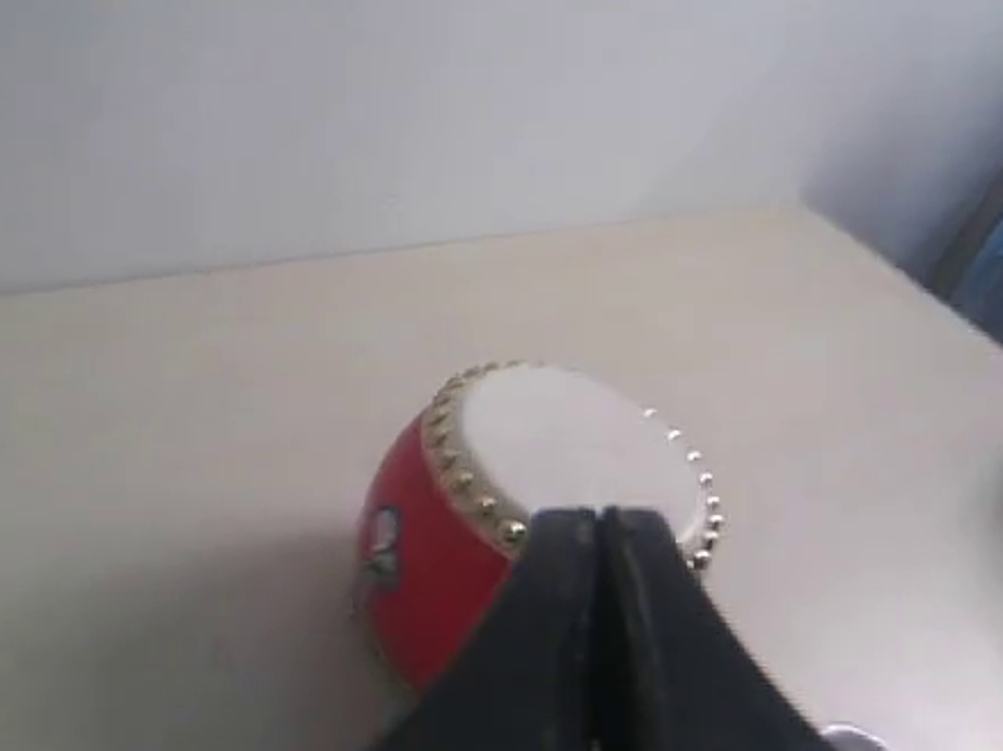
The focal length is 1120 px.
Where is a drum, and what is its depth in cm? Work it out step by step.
Pixel: (514, 443)
Endpoints: (360, 565), (679, 430)
Span in the image = √((679 - 360)² + (565 - 430)²) = 346 px
Actual span ≈ 14.1 cm
Depth = focal length × actual span / span in the image = 1120 × 14.1 / 346 = 45.6 cm
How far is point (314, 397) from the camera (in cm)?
56.2
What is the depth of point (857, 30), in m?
0.955
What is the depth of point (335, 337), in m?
0.610
